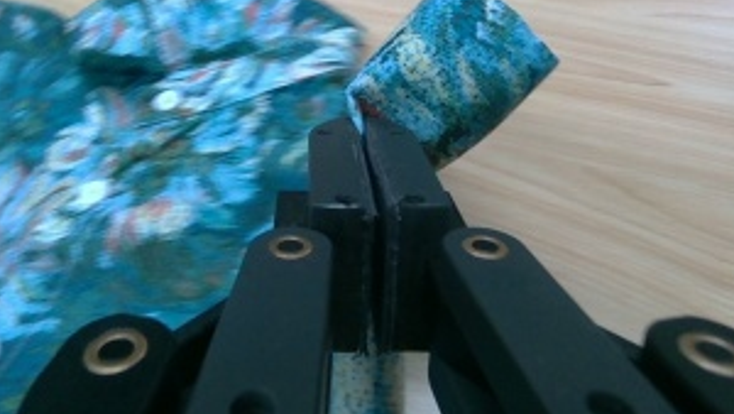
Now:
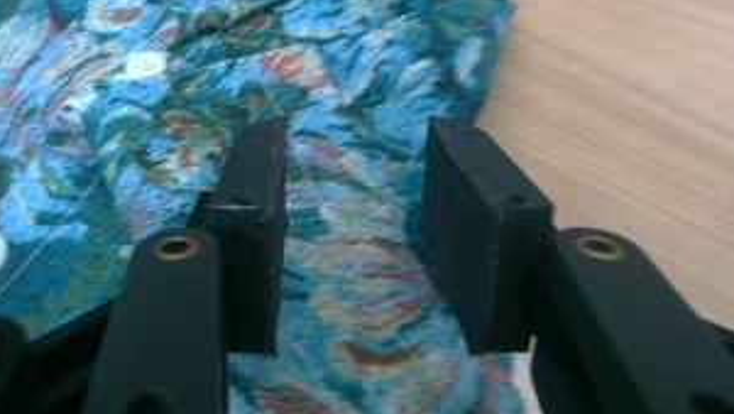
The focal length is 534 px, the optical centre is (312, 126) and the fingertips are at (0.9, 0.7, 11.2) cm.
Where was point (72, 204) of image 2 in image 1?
[45, 304]
